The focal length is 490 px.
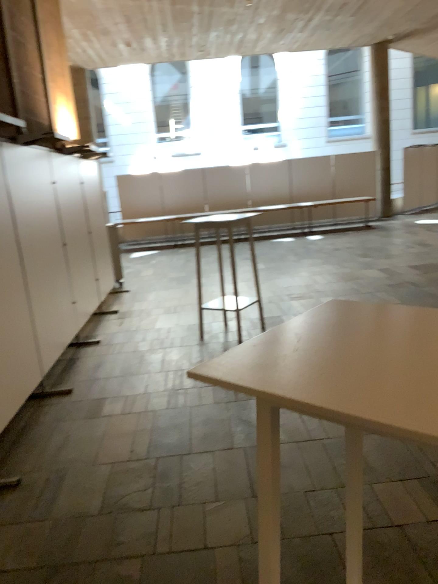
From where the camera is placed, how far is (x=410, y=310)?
1.21 metres

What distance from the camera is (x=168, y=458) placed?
2.79 m

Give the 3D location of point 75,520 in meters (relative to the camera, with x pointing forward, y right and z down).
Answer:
(2.34, -0.68, 1.12)

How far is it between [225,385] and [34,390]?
10.9 ft

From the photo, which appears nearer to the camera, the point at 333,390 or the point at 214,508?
the point at 333,390

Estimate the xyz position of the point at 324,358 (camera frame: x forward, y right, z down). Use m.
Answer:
(0.95, 0.20, 0.14)

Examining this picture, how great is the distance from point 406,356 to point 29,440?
285 cm

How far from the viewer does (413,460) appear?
255 centimetres

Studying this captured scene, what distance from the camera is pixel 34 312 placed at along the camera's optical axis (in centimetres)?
394

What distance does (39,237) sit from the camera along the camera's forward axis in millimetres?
4266

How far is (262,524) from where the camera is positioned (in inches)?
41.1

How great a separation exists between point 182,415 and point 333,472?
1.11 m

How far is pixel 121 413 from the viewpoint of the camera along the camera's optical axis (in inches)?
134

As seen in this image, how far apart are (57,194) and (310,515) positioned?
12.9 feet

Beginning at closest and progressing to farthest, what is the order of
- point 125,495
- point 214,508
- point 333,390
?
point 333,390 < point 214,508 < point 125,495

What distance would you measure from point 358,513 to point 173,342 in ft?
10.5

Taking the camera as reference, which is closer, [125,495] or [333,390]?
[333,390]

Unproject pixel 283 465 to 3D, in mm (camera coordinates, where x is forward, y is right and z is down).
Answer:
(2592, 343, 951)

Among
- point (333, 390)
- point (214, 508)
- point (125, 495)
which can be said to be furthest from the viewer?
point (125, 495)

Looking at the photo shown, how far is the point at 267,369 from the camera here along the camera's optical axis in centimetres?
93

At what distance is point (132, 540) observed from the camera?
2168 mm

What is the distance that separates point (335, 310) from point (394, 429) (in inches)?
22.7
